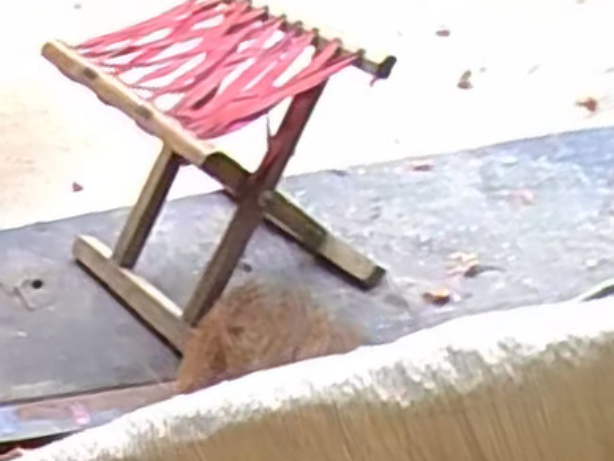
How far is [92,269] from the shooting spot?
115.7cm

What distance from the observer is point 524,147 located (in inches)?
55.05

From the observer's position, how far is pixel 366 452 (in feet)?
1.165

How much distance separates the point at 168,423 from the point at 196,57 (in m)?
0.717

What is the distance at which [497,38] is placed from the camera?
170.4 centimetres

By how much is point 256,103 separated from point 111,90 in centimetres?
14.2

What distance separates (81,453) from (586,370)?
17.8 cm

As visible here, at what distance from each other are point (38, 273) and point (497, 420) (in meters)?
0.915

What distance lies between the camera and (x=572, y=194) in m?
1.341

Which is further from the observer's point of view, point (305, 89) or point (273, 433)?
point (305, 89)

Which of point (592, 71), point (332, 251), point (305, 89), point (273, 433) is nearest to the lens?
point (273, 433)

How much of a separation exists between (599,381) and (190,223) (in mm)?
964

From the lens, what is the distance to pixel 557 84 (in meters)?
1.572

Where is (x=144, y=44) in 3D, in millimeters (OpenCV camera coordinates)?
(-170, -195, 1032)

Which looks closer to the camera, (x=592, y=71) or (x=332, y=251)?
(x=332, y=251)

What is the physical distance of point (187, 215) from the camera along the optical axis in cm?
127.5

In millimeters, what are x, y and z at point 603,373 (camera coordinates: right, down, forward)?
(87, 43, 327)

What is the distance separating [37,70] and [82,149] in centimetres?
22.2

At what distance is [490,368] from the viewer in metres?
0.336

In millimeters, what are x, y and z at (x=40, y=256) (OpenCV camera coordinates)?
(-324, 33, 1185)

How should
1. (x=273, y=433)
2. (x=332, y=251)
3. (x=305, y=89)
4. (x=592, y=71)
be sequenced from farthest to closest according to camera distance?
(x=592, y=71) > (x=332, y=251) > (x=305, y=89) > (x=273, y=433)

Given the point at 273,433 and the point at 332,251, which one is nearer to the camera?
the point at 273,433

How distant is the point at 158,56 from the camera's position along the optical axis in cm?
103.0
